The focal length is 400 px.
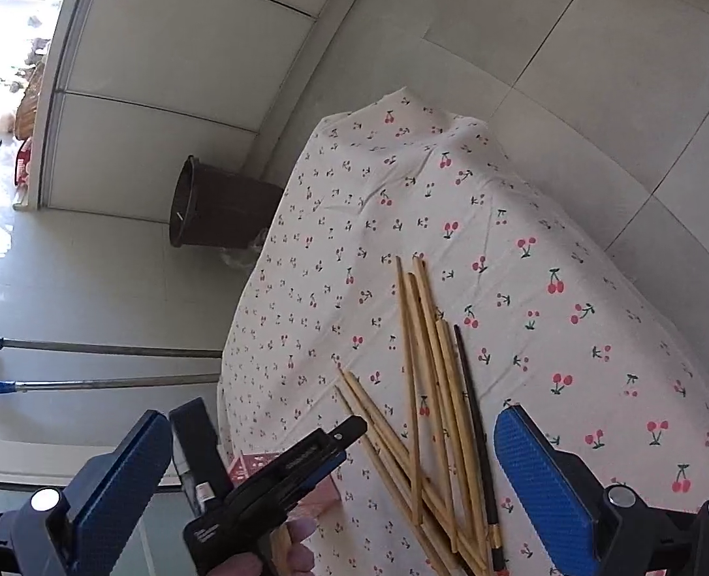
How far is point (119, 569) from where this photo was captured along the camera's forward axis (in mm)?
430

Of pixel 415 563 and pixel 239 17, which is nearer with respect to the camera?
pixel 415 563

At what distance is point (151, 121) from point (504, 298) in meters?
1.096

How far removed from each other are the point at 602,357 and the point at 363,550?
0.307m

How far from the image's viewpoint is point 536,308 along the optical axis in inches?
9.97

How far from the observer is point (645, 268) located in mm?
394

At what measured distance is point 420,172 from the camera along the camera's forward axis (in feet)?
1.185

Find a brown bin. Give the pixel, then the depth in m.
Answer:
(218, 208), 0.996 m

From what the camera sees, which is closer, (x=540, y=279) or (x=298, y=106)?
(x=540, y=279)

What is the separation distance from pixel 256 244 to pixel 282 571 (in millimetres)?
934

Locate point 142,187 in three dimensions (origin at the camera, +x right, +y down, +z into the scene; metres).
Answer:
(-0.663, -0.323, 1.117)

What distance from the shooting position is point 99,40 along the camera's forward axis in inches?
29.01

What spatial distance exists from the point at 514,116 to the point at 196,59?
83.5 cm

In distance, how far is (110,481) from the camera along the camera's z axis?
0.230 feet

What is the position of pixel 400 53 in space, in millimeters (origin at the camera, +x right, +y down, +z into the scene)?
(109, -530, 796)

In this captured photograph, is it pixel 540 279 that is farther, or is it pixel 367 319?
pixel 367 319

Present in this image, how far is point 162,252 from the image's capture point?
1150mm

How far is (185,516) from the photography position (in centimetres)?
56.3
